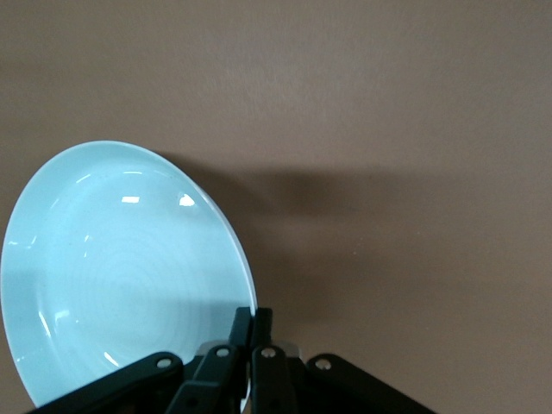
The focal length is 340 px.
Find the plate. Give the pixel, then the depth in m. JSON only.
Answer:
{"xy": [121, 275], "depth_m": 0.201}

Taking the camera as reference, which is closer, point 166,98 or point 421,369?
point 166,98

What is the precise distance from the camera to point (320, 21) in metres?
0.191

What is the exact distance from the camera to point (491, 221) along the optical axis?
21.3 cm

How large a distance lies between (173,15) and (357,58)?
0.362 ft

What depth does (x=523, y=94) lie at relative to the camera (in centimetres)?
19.6

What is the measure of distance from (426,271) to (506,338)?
7.8 centimetres

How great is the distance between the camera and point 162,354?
0.114 m

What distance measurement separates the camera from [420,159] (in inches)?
8.11

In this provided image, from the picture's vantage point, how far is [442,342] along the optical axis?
0.233 meters

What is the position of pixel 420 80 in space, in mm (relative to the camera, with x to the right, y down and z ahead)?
(84, -76, 196)

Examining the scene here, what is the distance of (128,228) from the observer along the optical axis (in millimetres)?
194

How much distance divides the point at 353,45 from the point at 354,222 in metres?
0.107

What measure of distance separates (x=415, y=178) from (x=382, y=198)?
0.92 inches

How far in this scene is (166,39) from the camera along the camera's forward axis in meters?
0.196

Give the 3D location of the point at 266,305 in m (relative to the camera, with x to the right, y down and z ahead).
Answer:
(-0.008, 0.067, 0.231)

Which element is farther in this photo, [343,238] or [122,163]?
[343,238]

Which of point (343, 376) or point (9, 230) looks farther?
point (9, 230)
